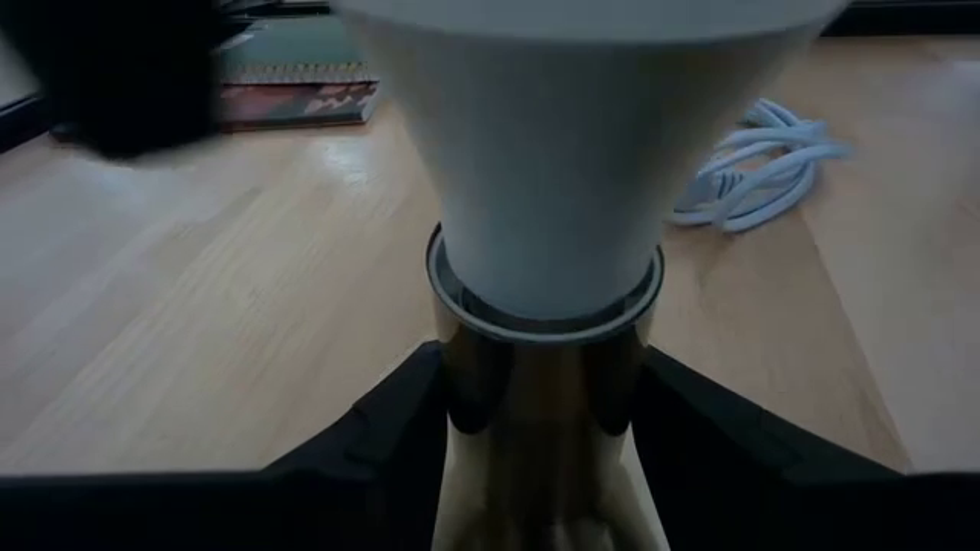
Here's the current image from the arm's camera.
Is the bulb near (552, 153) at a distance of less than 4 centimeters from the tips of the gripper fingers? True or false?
False.
